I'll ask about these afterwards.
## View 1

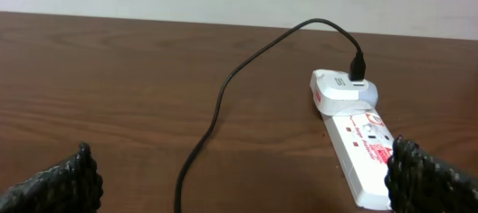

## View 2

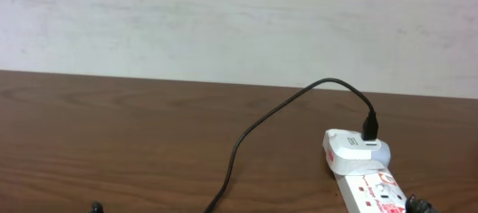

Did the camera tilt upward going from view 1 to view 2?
yes
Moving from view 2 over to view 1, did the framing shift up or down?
down
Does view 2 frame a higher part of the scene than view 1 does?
yes
